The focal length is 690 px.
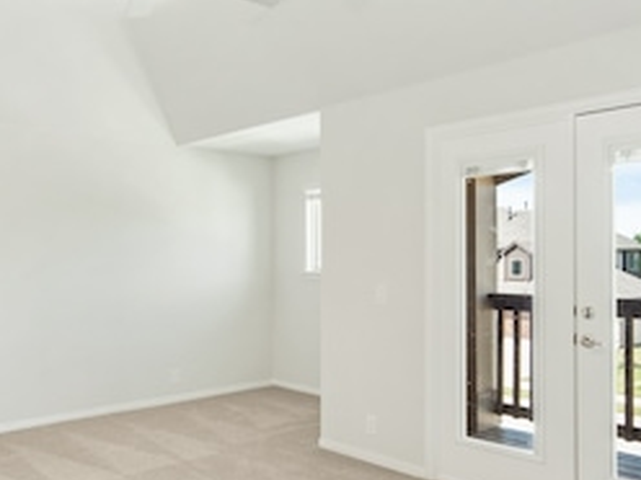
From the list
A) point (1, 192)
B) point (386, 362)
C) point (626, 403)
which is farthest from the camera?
point (1, 192)

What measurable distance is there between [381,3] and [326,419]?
2.83 m

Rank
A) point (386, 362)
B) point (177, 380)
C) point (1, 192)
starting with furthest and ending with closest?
point (177, 380) → point (1, 192) → point (386, 362)

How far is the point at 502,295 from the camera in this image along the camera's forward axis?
13.1ft

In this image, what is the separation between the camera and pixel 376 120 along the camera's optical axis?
4.64 m

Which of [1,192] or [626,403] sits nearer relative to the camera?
[626,403]

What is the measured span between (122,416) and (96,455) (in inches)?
44.3

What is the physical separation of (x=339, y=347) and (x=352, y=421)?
526 mm

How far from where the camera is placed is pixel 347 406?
481cm

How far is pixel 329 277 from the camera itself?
4.96m

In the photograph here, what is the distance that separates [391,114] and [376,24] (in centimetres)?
69

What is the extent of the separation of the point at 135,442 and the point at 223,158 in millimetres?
3030

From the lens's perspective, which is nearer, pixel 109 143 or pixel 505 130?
pixel 505 130

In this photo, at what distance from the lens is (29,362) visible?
18.2 feet

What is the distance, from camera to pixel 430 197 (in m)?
4.28

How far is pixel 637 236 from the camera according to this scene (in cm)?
339

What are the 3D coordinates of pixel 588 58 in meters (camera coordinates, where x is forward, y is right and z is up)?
(3.58, 1.35, 0.92)

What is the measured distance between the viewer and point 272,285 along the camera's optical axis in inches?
290

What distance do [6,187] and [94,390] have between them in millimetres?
1876

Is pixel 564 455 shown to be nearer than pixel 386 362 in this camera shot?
Yes

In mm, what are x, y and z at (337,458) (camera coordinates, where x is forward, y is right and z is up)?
(4723, 107, -1519)

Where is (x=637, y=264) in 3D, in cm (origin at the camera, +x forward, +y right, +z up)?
(338, 152, -13)

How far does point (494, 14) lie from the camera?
363 centimetres
